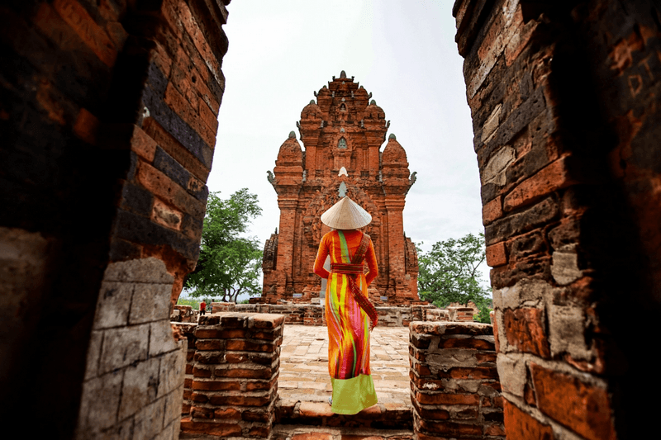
(1) The length of the conical straw hat at (346, 215) is what? I need it in centimeters. Just the number.
Solution: 41
(2) Find the depth of the conical straw hat at (346, 215). I need it in centimeters. Just the number.
Solution: 280
